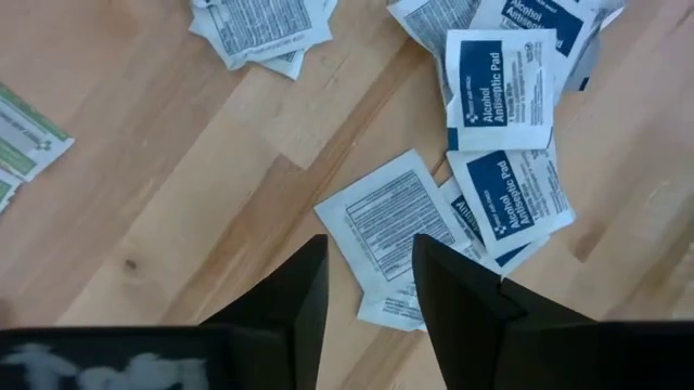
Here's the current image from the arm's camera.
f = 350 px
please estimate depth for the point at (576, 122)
16.4 centimeters
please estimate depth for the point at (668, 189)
17.2 centimeters
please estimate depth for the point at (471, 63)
14.8 centimeters
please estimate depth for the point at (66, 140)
13.9 centimeters
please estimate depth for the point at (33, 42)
13.6 centimeters
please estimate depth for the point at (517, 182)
15.9 centimeters
